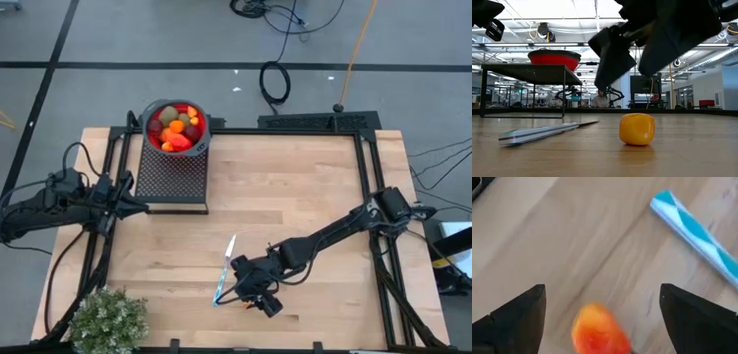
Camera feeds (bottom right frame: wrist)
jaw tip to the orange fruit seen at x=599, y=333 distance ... 3 cm
